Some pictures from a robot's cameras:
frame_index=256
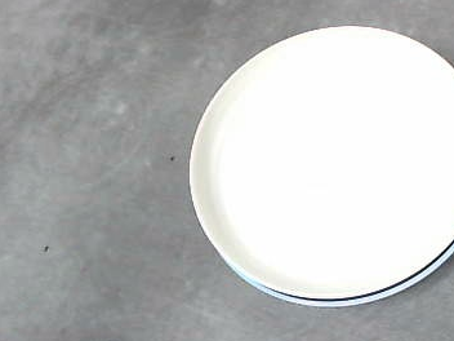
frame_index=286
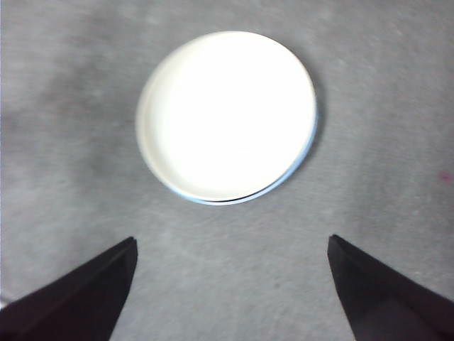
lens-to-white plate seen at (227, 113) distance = 392 mm
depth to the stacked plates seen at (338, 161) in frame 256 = 421 mm
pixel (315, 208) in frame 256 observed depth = 407 mm
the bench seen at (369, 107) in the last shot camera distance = 353 mm
